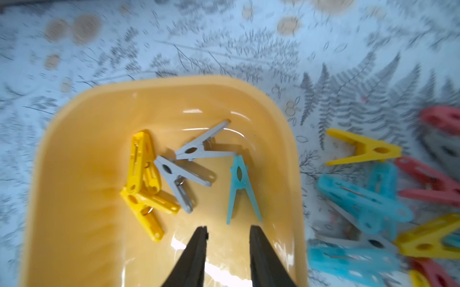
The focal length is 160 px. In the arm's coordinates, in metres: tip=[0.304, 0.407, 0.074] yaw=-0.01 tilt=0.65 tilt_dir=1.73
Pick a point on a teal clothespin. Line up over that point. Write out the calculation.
Teal clothespin: at (240, 183)
Going straight down, the gripper lands at: (235, 214)
Gap right in the image ≈ 0.005 m
Gap up in the image ≈ 0.025 m
Image right, in the arm's axes = (cos(yaw), sin(yaw)) = (cos(-0.01), sin(-0.01)) = (1.000, -0.010)
Image up, in the arm's axes = (-sin(yaw), cos(yaw)) = (0.010, 1.000)
Move = gap right × image right + gap up × image up = 0.005 × (1.000, -0.010) + 0.025 × (0.010, 1.000) = (0.005, 0.025) m
New position = tip + move = (0.304, 0.407) + (0.005, 0.025) = (0.309, 0.432) m
Length of the move = √(0.005² + 0.025²) = 0.025 m
Lined up before moving (within 0.02 m)? 0.025 ≥ 0.02, so no
